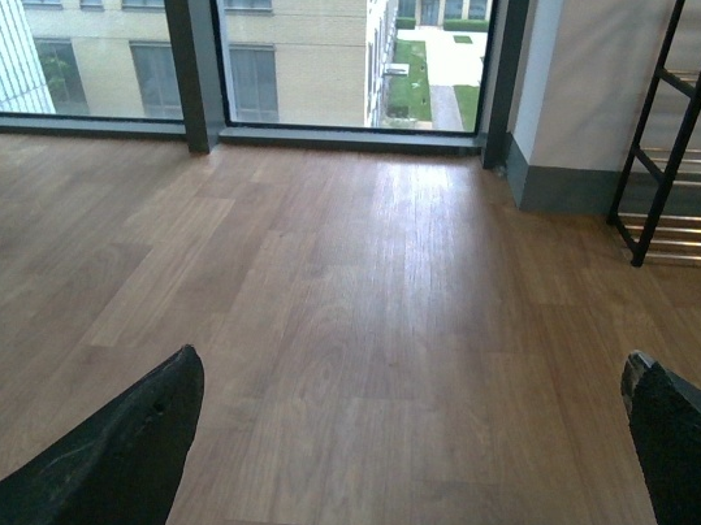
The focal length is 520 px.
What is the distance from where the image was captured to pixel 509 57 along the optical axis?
128.8 centimetres

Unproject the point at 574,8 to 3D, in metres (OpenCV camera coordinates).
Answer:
(0.448, -0.508, 1.013)

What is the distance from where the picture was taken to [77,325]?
875 millimetres

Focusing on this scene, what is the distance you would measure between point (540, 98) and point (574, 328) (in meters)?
0.546

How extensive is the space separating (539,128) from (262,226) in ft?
2.169

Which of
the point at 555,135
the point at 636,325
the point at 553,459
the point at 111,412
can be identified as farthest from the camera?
the point at 555,135

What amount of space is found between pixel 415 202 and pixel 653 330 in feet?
1.966

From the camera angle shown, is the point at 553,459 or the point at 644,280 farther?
the point at 644,280

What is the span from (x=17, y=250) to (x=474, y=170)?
1104mm

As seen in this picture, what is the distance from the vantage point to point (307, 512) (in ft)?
1.981

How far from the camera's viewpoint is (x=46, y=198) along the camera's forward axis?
1.273 meters

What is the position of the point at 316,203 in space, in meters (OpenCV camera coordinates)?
(-0.081, -0.143, 1.260)

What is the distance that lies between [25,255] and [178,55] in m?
0.707

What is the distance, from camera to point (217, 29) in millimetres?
1512

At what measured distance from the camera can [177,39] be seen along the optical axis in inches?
55.93

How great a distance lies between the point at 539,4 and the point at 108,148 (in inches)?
48.77

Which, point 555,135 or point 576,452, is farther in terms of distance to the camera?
point 555,135

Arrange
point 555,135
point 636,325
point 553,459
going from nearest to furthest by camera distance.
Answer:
point 553,459, point 636,325, point 555,135

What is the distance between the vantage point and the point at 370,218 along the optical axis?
119.2cm

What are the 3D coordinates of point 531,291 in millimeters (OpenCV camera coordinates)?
(337, 54, 959)

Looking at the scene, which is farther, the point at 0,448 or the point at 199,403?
the point at 0,448

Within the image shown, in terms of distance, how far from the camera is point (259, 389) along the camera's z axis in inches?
29.84

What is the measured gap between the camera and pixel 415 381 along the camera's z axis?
769mm
